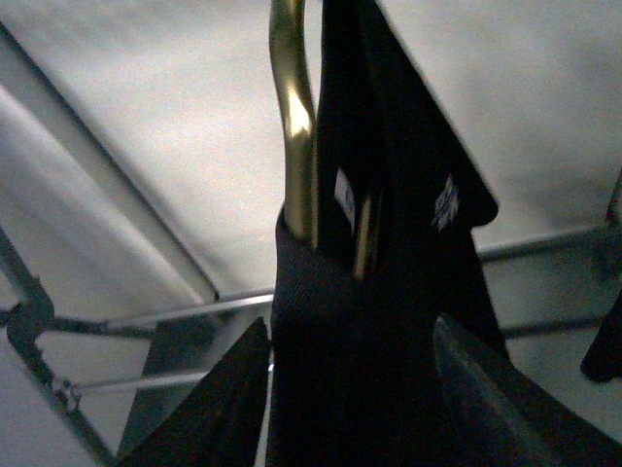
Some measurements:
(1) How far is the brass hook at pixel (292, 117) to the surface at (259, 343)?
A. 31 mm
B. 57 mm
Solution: B
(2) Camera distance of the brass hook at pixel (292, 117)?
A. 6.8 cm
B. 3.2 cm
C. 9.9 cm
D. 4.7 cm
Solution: C
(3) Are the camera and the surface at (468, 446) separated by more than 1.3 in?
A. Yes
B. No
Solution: A
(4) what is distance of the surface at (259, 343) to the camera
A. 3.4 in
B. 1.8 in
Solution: A
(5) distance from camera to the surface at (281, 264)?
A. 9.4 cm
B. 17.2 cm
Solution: A
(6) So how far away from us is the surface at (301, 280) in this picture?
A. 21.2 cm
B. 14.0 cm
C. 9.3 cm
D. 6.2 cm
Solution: C
